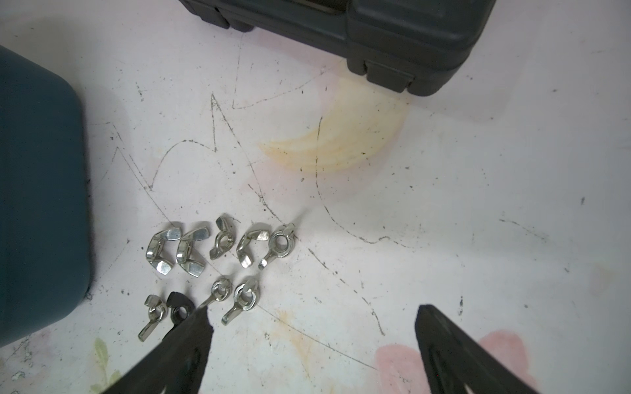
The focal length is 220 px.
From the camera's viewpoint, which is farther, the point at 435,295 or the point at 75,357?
the point at 75,357

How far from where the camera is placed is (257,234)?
17.7cm

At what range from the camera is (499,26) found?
165 mm

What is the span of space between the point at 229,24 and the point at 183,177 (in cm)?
13.0

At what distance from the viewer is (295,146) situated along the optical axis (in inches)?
7.29

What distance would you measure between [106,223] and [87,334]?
98 mm

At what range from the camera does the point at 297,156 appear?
0.184 m

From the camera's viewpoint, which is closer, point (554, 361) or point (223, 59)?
point (554, 361)

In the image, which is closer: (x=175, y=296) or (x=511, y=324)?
(x=511, y=324)

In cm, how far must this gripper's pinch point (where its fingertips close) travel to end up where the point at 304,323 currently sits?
9.2

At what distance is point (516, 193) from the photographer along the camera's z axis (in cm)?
15.6

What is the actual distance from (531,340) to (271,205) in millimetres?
203

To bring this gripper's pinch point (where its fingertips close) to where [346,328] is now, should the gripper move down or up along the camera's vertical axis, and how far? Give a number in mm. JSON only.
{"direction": "down", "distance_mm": 46}

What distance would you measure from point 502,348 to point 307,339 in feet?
0.448

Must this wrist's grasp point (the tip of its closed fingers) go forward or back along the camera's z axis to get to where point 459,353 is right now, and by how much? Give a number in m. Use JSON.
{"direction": "back", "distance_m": 0.026}

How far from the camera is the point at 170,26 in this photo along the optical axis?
21.4cm

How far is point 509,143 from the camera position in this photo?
159mm

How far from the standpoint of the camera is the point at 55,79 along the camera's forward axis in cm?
20.1

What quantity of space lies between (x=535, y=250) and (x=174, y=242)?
0.281m

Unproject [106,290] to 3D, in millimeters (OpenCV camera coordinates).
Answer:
(-192, 85, 207)

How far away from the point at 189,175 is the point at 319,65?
5.72 inches

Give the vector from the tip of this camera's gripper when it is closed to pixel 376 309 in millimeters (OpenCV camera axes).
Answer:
(48, 31, 71)

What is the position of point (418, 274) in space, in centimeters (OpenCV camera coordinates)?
(7.9, 5.6, 16.3)

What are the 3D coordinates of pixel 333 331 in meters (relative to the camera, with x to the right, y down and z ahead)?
(0.017, 0.100, 0.170)

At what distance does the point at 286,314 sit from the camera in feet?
0.581
